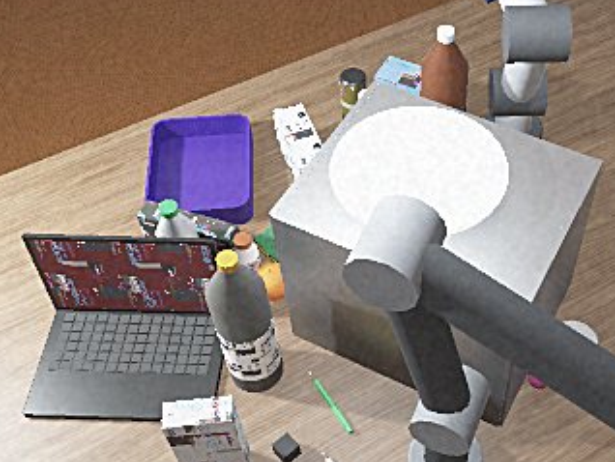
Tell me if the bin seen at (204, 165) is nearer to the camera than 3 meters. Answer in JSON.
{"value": true}
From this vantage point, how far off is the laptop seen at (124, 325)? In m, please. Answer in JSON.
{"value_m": 1.54}
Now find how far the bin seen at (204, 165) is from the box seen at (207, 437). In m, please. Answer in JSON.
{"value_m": 0.68}
